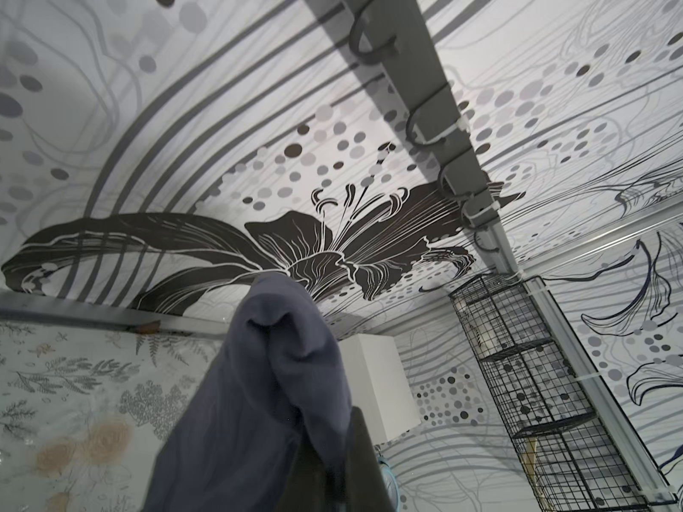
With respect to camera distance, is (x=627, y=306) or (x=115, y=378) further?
(x=627, y=306)

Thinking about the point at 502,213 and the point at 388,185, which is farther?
the point at 502,213

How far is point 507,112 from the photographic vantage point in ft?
0.936

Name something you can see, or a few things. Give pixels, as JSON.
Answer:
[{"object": "cloth", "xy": [271, 400]}]

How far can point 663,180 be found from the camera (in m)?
0.507

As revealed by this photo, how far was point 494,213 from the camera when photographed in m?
0.353

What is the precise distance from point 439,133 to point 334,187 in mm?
102

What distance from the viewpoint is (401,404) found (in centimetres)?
58.0

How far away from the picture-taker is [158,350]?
1.255ft

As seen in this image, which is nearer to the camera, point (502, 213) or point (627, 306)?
point (502, 213)

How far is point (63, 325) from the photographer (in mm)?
317

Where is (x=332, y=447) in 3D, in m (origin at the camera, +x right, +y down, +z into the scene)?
(-0.002, 0.046, 0.074)

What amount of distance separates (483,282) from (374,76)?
1.790 feet

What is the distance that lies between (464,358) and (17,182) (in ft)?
2.468

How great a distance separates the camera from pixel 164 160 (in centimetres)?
20.3

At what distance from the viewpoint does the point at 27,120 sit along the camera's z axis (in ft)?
0.525

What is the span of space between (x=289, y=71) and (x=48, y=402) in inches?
14.56

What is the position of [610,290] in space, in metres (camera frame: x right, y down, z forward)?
(0.548, 0.066, 0.611)
